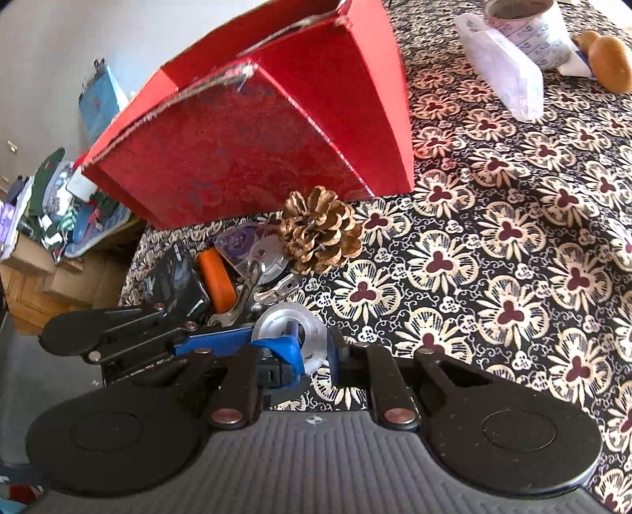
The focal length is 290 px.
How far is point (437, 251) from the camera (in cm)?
15.8
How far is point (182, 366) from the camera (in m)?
0.074
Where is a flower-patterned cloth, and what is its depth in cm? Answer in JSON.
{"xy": [501, 266], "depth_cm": 13.6}
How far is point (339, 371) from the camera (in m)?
0.091
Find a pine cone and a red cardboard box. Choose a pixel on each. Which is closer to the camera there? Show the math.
Pine cone: pixel (321, 234), depth ≈ 17.3 cm
Red cardboard box: pixel (290, 97), depth ≈ 13.1 cm
Depths: 13.1 < 17.3
Answer: red cardboard box
